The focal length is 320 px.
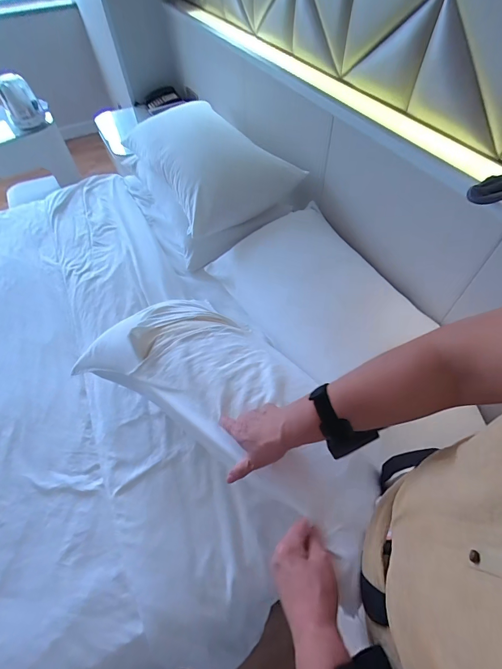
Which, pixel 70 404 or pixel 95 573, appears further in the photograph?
pixel 70 404

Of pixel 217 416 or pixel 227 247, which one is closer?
pixel 217 416

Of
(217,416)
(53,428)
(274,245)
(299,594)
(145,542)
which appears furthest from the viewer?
(274,245)

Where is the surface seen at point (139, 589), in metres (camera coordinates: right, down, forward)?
(-0.229, 0.525, 0.663)

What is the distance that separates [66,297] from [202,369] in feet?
2.639

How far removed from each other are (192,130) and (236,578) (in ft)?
5.089

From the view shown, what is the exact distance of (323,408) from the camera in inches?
15.85

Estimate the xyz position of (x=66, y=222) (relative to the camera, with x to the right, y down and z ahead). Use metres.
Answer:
(-0.831, -0.506, 1.455)

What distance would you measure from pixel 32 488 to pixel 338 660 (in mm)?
816

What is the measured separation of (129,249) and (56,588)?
3.558 ft

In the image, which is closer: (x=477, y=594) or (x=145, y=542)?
(x=477, y=594)

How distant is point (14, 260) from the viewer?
133.8 centimetres

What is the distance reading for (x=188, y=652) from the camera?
2.115 ft

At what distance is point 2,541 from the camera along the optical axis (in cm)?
74.2

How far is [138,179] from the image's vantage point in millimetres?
1645

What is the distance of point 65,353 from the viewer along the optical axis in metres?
1.048

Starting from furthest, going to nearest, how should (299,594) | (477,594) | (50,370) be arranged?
(50,370), (299,594), (477,594)

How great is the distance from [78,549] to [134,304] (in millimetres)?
702

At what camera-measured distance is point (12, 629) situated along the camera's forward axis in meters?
0.656

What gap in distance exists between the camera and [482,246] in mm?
719

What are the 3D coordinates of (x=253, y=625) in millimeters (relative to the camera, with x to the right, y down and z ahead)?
(7, 674, 745)

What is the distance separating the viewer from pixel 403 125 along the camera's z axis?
3.215ft

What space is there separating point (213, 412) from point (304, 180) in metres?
1.011
